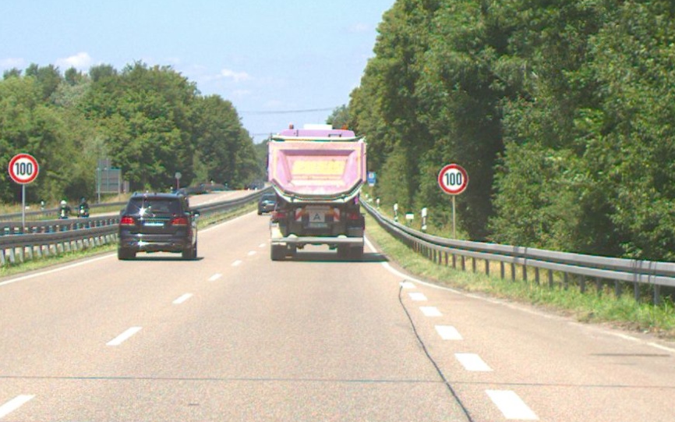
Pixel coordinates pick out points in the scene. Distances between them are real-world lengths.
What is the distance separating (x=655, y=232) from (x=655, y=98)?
227 inches

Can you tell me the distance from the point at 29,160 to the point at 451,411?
46612 mm

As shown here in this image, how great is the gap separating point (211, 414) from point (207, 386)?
9.74ft

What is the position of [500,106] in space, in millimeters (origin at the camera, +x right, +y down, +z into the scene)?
(4011, -2544, 65847)

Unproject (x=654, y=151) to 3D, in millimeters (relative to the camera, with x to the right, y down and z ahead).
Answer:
(4507, -839, 38153)

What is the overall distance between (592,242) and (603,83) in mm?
6014

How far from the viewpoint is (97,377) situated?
23783mm

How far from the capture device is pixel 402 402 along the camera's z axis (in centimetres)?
2121

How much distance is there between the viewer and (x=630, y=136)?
4665cm

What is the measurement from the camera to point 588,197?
165 ft

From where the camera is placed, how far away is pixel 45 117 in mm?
66433

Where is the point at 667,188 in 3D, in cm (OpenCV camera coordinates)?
(511, -35, 4147)

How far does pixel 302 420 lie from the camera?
19.5 meters

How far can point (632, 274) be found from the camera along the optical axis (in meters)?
40.1

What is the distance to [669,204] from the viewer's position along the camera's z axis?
129 feet

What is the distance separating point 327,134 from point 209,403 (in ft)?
186

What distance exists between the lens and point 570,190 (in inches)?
2196
